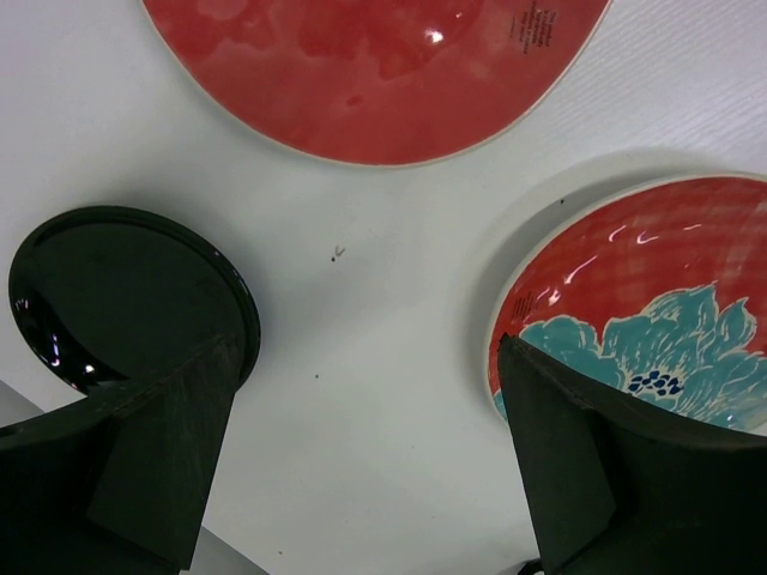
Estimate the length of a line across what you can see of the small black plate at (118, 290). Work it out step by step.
Actual size ≈ 14.3 cm
Edge pixels: (11, 305), (248, 290)
Size in pixels = √((248 - 11)² + (305 - 290)²) = 237 px
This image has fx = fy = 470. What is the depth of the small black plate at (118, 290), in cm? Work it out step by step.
Distance = focal length · actual size / size in pixels = 470 · 14.3 / 237 = 28.4 cm
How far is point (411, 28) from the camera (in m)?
0.22
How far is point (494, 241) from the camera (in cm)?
28.1
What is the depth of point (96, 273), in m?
0.28
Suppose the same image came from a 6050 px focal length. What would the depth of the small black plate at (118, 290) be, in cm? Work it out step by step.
Distance = focal length · actual size / size in pixels = 6050 · 14.3 / 237 = 365.0 cm
